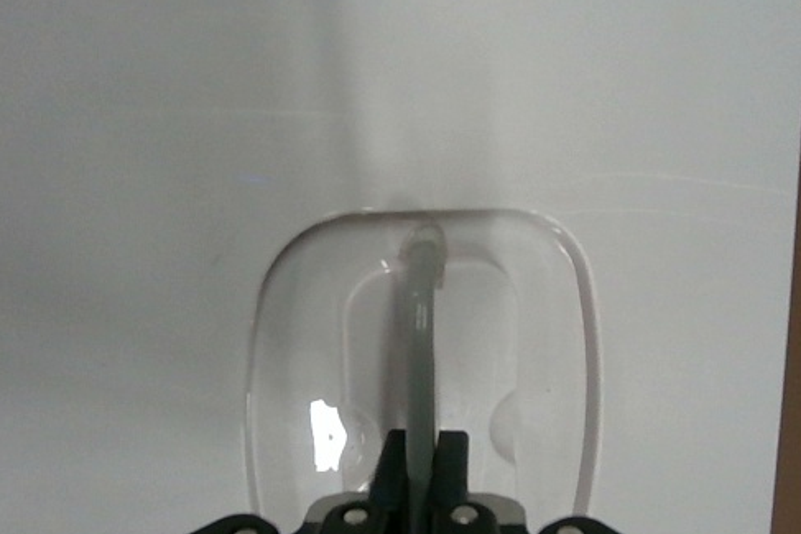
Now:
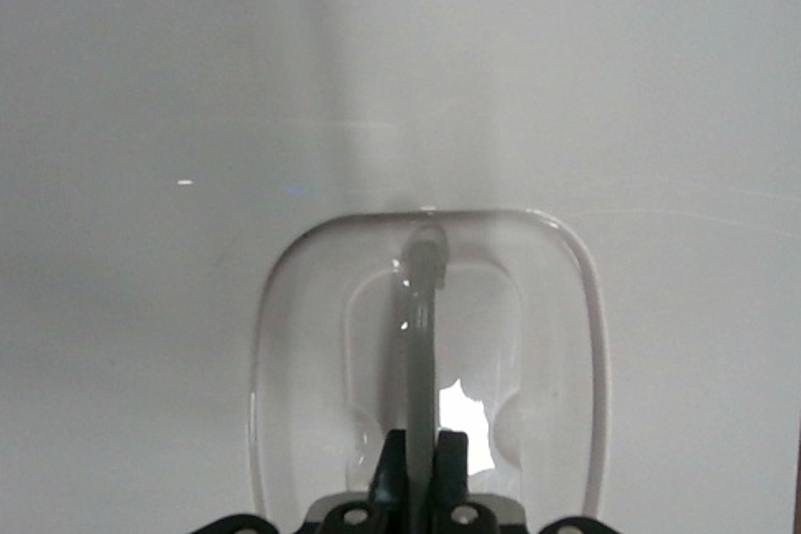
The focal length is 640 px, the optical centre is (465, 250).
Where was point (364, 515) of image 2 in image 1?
on the gripper
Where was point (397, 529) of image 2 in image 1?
on the gripper
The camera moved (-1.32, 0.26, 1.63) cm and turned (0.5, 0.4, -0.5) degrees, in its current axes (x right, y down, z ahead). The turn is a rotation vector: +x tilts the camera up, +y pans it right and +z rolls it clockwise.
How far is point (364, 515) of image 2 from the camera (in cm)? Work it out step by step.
Match in image 1: it moves with the camera, so can't triangulate
Depth by eye ≈ 11.9 cm
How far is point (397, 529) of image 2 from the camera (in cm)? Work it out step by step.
Match in image 1: it moves with the camera, so can't triangulate
Depth by eye ≈ 12.7 cm
